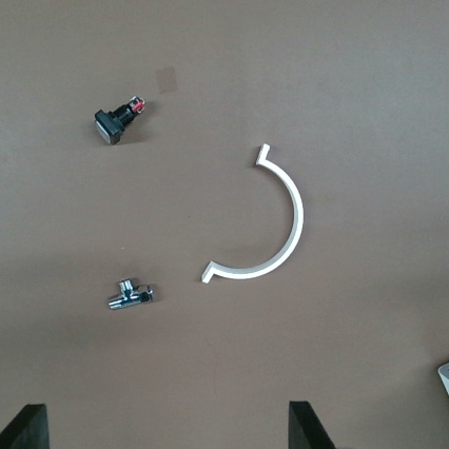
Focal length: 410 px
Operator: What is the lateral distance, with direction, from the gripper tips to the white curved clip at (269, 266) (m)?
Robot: right by 0.106 metres
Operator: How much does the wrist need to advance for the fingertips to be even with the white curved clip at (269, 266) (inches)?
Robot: 14.9 inches
